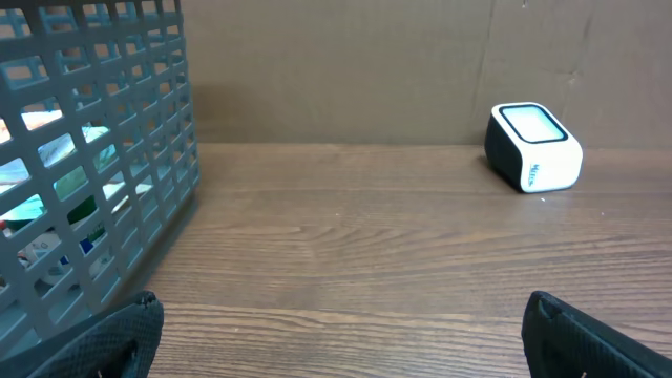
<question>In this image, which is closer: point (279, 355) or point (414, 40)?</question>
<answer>point (279, 355)</answer>
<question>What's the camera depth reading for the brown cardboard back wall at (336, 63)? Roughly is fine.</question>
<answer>56 cm</answer>
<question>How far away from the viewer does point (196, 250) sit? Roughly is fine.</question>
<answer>37 cm</answer>
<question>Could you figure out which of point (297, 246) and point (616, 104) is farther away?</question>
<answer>point (616, 104)</answer>
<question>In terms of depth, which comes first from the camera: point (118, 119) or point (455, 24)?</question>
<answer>point (118, 119)</answer>
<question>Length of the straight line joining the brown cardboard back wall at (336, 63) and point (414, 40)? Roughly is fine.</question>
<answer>13 cm</answer>
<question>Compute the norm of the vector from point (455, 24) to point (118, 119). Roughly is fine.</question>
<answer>48 cm</answer>
